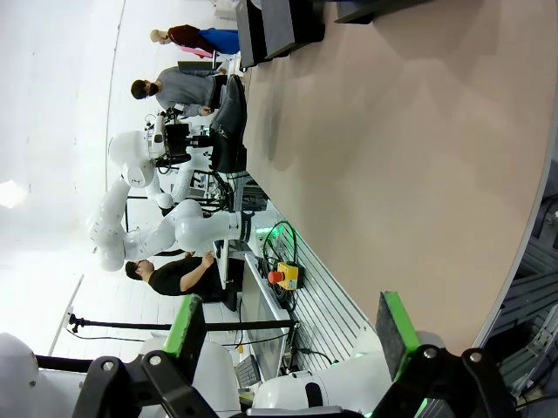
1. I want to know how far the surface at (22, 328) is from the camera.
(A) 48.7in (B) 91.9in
B
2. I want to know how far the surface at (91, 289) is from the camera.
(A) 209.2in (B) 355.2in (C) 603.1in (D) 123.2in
D
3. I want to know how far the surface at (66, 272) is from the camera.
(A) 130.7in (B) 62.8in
A
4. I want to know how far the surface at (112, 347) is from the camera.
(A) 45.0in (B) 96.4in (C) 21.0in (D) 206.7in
B
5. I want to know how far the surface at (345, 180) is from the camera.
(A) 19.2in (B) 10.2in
A
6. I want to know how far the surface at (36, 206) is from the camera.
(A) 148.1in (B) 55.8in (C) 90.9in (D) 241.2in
A
